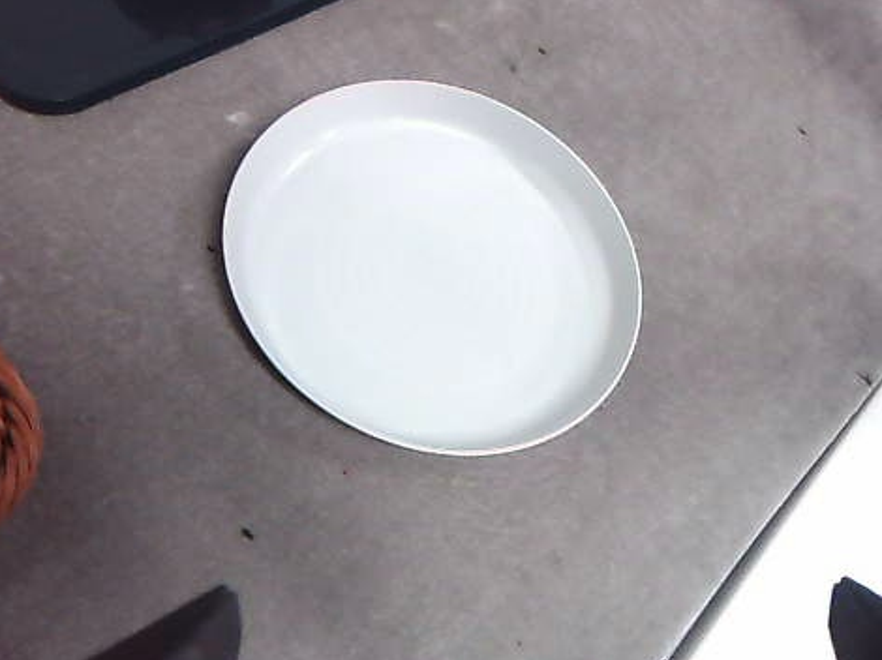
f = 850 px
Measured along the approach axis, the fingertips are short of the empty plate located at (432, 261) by 28 centimetres.
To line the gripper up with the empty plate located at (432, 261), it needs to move 5 centimetres left.
